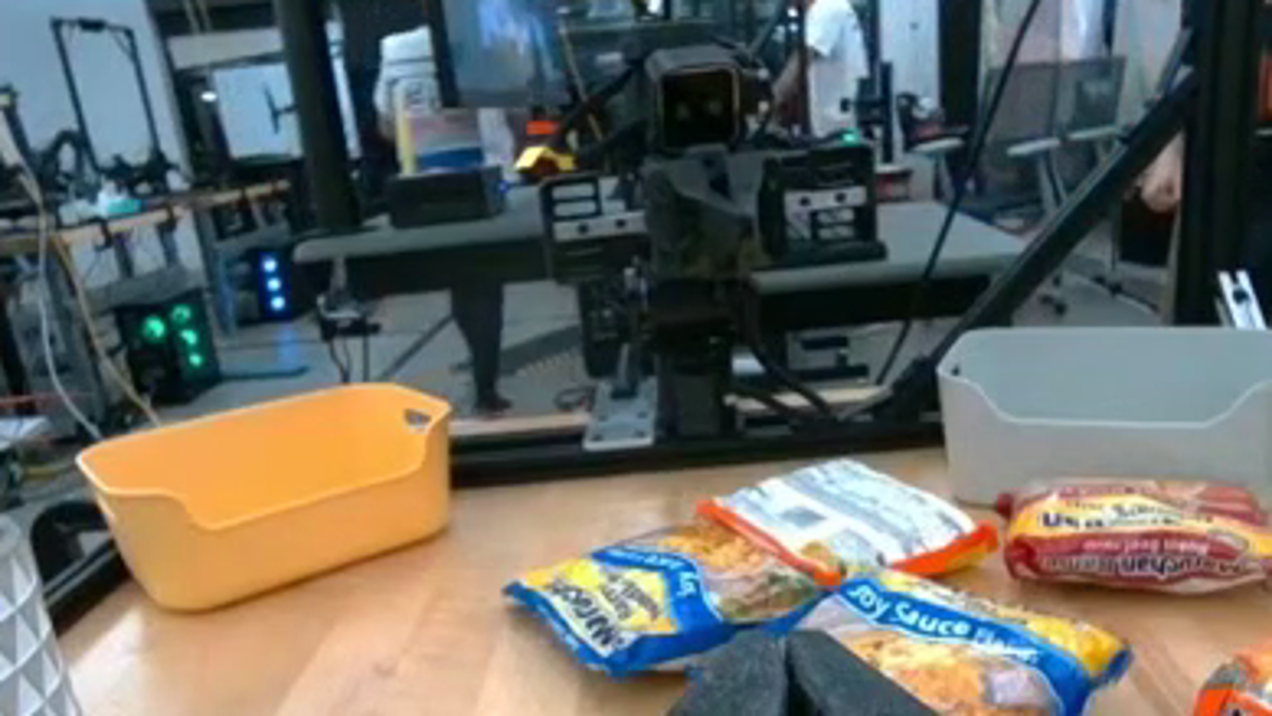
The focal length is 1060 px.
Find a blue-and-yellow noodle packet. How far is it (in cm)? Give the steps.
Location: (642, 603)
Edges: (556, 635), (780, 561)
Apparent span = sqrt((780 - 556)^2 + (635 - 561)^2) = 236 px
Real span: about 11.3 cm
Depth = focal length * real span / apparent span = 1060 * 11.3 / 236 = 50.8 cm
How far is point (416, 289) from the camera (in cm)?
110.9
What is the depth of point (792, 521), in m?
0.56
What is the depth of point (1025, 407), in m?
0.71
